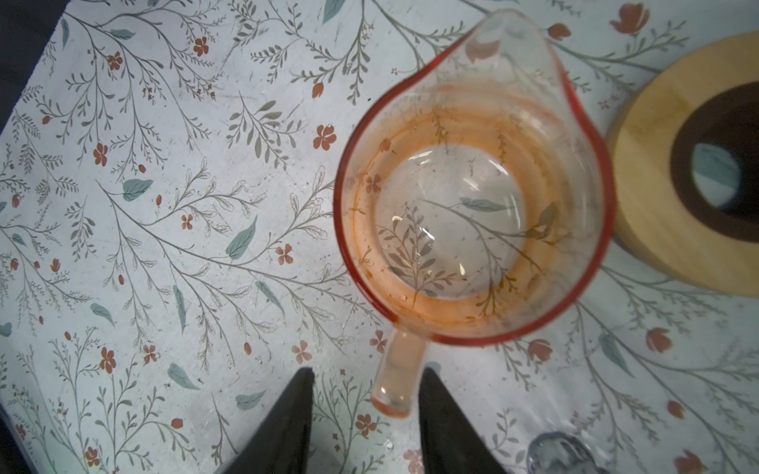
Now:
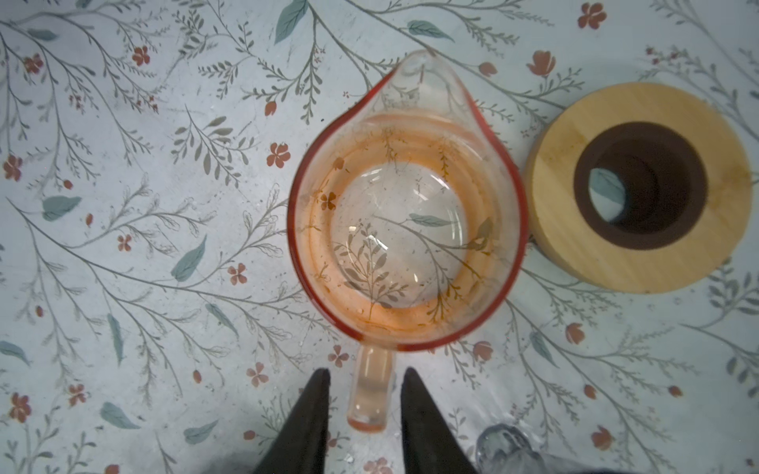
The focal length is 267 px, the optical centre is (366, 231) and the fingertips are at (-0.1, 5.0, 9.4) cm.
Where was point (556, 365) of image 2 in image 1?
[631, 375]
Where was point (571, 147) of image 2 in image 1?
[670, 116]
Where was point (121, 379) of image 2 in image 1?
[184, 344]
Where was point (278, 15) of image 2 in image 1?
out of view
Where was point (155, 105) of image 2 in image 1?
[213, 92]
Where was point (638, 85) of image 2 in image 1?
out of view
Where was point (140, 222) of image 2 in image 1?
[200, 203]
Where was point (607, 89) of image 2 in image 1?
[725, 41]
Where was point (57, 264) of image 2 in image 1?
[134, 239]
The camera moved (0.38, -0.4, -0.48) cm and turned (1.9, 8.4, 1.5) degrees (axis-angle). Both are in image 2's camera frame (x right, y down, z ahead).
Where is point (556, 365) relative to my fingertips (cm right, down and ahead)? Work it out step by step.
Same point in image 1: (631, 375)
Lens distortion: small
Corrected for the turn = (631, 375) rotated by (-1.9, -8.4, -1.5) degrees = (569, 363)
Shift in x = 569 - 556 = 13 px
Pixels from centre = 569 - 366 = 203 px
Depth = (focal length · move right - pixels from centre · move ahead) / shift = (267 · 0.38 - 203 · (-0.48)) / 13 = (101.46 - (-97.44)) / 13 = 198.9 / 13 = 15.3 cm
Right of the camera ≈ 11.0 cm
Down from the camera ≈ 7.2 cm
Offset = (right, down, depth) - fingertips = (11.0, 7.2, 15.3) - (-0.1, 5.0, 9.4) = (11.1, 2.2, 5.9) cm
Between the fingers? no
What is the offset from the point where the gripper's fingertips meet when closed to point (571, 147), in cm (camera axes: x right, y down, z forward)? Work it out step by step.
Same point in image 1: (670, 116)
Lens distortion: small
Corrected for the turn = (670, 116) rotated by (-1.9, -8.4, -1.5) degrees = (587, 135)
Shift in x = 587 - 571 = 16 px
Pixels from centre = 587 - 366 = 221 px
Depth = (focal length · move right - pixels from centre · move ahead) / shift = (267 · 0.38 - 221 · (-0.48)) / 16 = (101.46 - (-106.08)) / 16 = 207.54 / 16 = 13.0 cm
Right of the camera ≈ 10.1 cm
Down from the camera ≈ -3.8 cm
Offset = (right, down, depth) - fingertips = (10.1, -3.8, 13.0) - (-0.1, 5.0, 9.4) = (10.2, -8.8, 3.6) cm
Between the fingers? no
